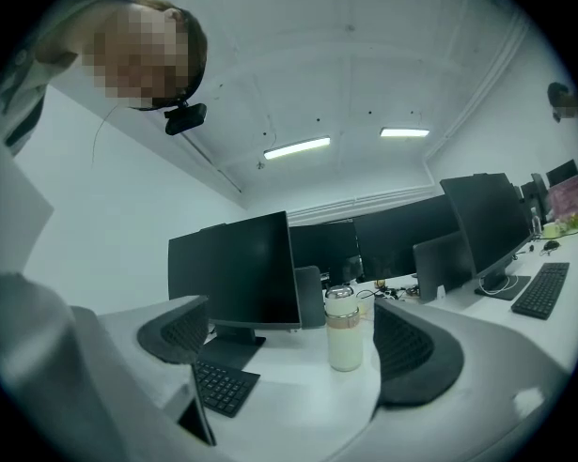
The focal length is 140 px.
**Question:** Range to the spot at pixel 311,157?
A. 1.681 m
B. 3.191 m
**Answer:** B

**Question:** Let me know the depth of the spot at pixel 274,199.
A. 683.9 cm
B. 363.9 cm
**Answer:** B

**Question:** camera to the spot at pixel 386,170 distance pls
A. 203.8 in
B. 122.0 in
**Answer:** B

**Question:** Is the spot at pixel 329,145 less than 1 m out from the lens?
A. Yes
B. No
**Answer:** B

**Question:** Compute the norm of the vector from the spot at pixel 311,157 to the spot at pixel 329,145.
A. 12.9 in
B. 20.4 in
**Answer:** B

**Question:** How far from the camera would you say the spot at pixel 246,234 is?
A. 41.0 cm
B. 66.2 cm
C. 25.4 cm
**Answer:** A

